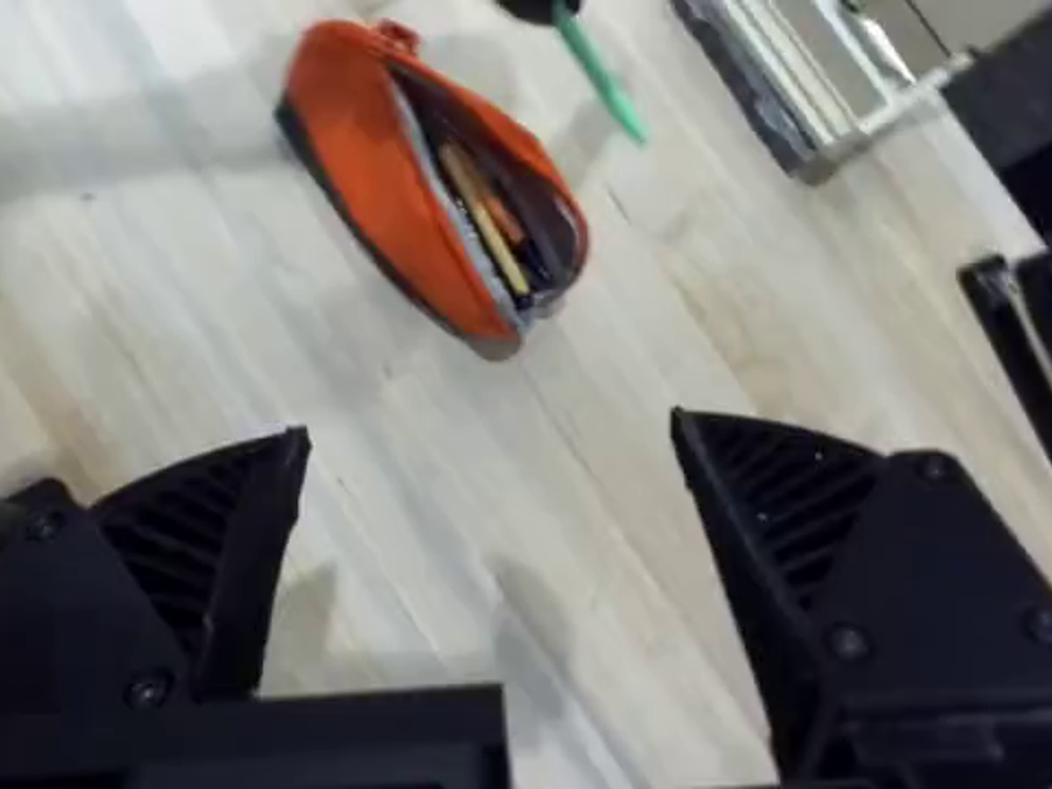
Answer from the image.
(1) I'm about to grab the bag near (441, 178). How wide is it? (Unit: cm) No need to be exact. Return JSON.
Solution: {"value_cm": 12}
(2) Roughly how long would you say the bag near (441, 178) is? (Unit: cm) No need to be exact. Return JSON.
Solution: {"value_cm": 23}
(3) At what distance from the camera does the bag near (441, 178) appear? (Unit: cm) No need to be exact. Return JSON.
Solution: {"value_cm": 50}
